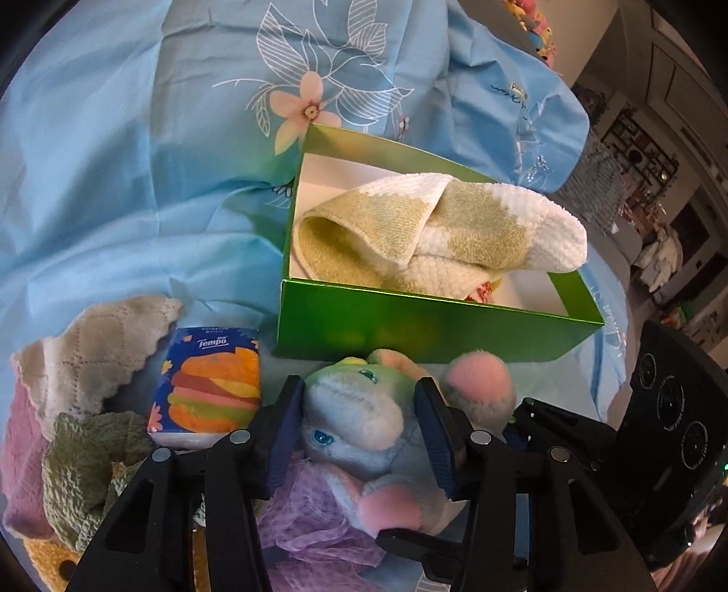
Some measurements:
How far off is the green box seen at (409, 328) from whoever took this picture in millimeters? 148
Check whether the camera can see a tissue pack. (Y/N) Y
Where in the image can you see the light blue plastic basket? not in frame
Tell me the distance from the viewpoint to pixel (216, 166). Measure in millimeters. 196
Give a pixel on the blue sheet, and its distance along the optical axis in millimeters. (136, 191), 164 mm
